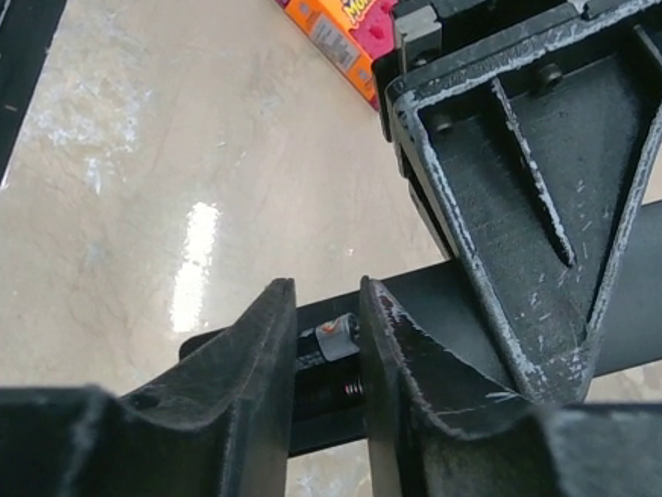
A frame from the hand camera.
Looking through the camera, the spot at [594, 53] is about 145 millimeters away.
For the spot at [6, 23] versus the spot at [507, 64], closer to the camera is the spot at [507, 64].
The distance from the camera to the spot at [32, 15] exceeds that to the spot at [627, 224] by 310 millimeters.
